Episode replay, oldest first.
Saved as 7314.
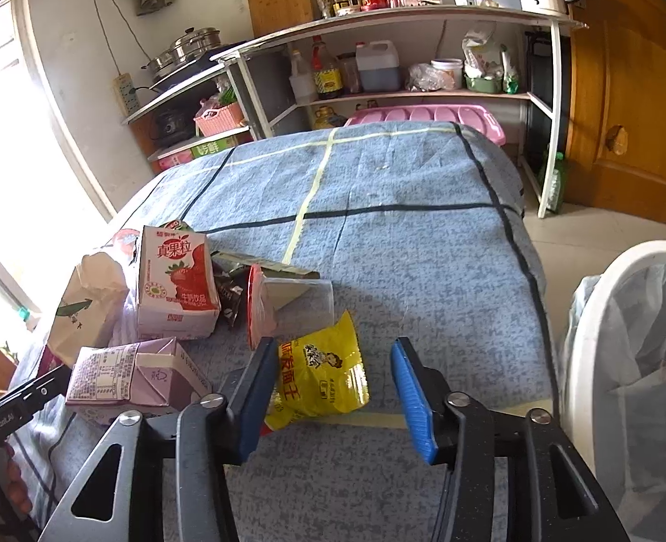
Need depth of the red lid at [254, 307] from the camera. 5.1 in.
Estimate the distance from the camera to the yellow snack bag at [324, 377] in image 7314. 4.2 in.
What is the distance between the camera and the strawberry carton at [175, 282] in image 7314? 6.2 in.
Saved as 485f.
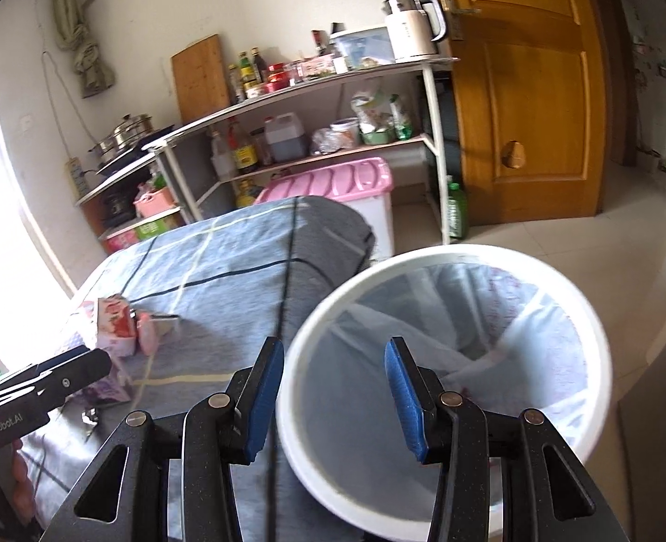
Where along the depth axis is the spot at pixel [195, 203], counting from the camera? 43.4 in.
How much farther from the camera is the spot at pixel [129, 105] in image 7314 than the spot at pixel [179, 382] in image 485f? 28.7 in.
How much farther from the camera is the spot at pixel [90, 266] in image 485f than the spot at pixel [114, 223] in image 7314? 30.0 in.
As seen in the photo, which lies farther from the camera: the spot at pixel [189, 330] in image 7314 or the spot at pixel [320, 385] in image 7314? The spot at pixel [189, 330] in image 7314.
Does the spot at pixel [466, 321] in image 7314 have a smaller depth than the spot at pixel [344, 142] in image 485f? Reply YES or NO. YES.
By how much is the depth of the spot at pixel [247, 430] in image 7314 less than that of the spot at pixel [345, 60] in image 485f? 27.1 in.
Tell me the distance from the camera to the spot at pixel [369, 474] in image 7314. 3.9 in.
